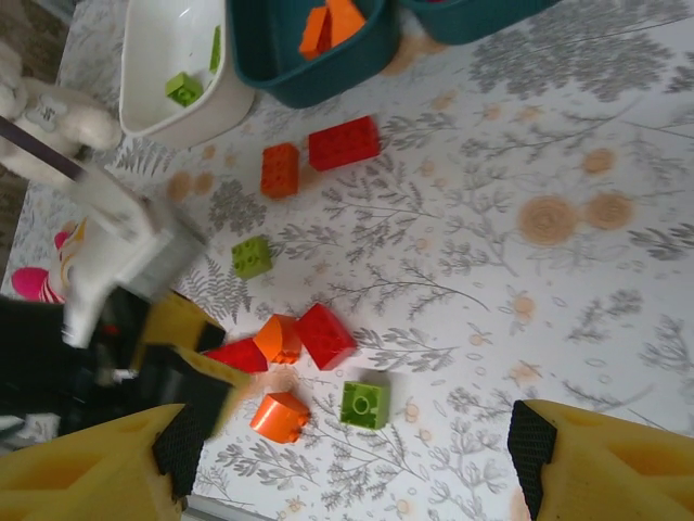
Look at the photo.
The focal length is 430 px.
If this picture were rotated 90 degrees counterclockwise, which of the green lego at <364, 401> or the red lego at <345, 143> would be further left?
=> The red lego
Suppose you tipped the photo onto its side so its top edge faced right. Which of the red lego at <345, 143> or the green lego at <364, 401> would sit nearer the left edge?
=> The green lego
